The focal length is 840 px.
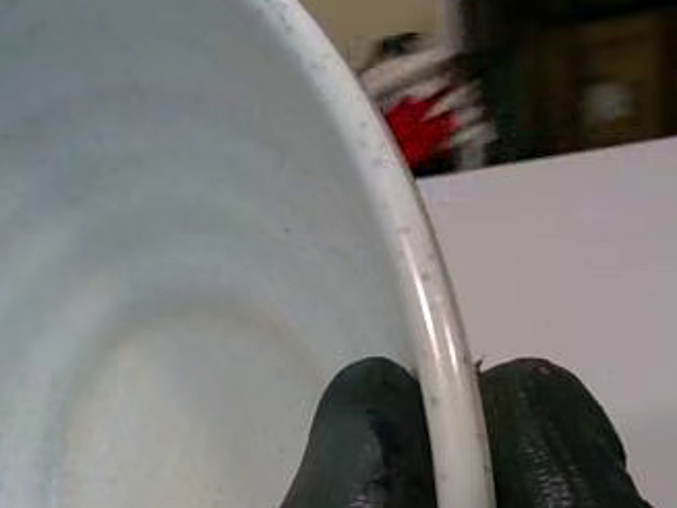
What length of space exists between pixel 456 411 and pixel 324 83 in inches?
1.23

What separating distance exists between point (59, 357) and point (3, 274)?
0.057 ft

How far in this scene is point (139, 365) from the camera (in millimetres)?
143

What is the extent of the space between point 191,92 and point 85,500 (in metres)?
0.07

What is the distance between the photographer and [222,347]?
0.434 ft

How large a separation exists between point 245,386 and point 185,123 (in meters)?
0.04

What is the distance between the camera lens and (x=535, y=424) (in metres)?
0.07

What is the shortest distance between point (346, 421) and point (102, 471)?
85 mm

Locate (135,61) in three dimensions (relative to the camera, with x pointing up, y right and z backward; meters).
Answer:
(0.026, -0.028, -0.121)

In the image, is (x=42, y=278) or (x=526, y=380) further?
(x=42, y=278)

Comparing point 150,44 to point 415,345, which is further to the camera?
point 150,44

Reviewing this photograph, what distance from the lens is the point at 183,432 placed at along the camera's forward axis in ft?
0.45

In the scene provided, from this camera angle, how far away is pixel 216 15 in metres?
0.10

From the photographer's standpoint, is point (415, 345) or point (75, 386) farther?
point (75, 386)

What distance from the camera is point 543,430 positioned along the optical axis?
70 mm

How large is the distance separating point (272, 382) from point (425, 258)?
0.191 ft

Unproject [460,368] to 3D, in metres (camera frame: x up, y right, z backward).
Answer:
(-0.010, 0.010, -0.070)

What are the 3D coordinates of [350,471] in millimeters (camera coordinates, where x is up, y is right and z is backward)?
(-18, 1, -67)

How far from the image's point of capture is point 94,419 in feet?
0.48

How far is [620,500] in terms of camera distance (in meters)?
0.06

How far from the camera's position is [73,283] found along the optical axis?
14.8 centimetres
